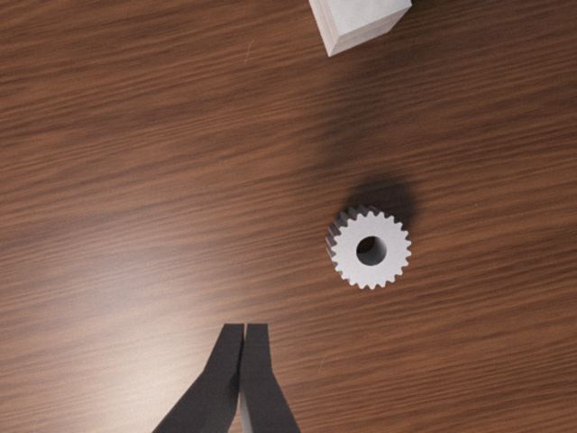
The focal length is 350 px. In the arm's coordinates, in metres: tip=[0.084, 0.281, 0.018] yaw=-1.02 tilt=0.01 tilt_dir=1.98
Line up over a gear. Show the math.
Gear: at (378, 256)
Spot straight below the gripper: (257, 278)
Gap right in the image ≈ 0.062 m
Gap up in the image ≈ 0.016 m
Image right, in the arm's axes = (cos(yaw), sin(yaw)) = (cos(-1.02), sin(-1.02)) = (0.523, -0.852)
Image up, in the arm's axes = (-sin(yaw), cos(yaw)) = (0.852, 0.523)
Move = gap right × image right + gap up × image up = 0.062 × (0.523, -0.852) + 0.016 × (0.852, 0.523) = (0.046, -0.044) m
Target = tip + move = (0.084, 0.281) + (0.046, -0.044) = (0.130, 0.237) m
Length of the move = √(0.046² + (-0.044)²) = 0.064 m
Already lined up (within 0.02 m)? 0.064 ≥ 0.02, so no
